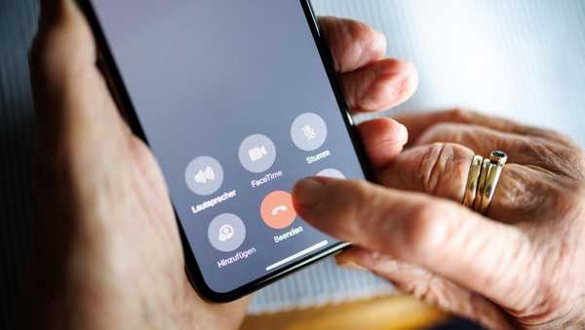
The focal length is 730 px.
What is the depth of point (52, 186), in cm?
19.4
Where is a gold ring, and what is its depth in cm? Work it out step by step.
Location: (484, 180)
Edge pixels: (473, 208), (495, 151)
Apparent span = √((495 − 473)² + (208 − 151)²) = 61 px
Physical span ≈ 2.0 cm
Distance from the camera = focal length × physical span / apparent span = 730 × 2.0 / 61 = 23.9 cm
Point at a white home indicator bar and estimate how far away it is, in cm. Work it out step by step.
Location: (297, 255)
Edge pixels: (266, 270), (328, 241)
Apparent span = √((328 − 266)² + (270 − 241)²) = 68 px
Physical span ≈ 2.2 cm
Distance from the camera = focal length × physical span / apparent span = 730 × 2.2 / 68 = 23.6 cm
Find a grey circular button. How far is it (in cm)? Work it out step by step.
Location: (204, 175)
Edge pixels: (203, 195), (206, 156)
Apparent span = √((206 − 203)² + (195 − 156)²) = 39 px
Physical span ≈ 1.2 cm
Distance from the camera = focal length × physical span / apparent span = 730 × 1.2 / 39 = 22.5 cm
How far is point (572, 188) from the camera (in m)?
0.231
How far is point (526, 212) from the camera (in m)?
0.225
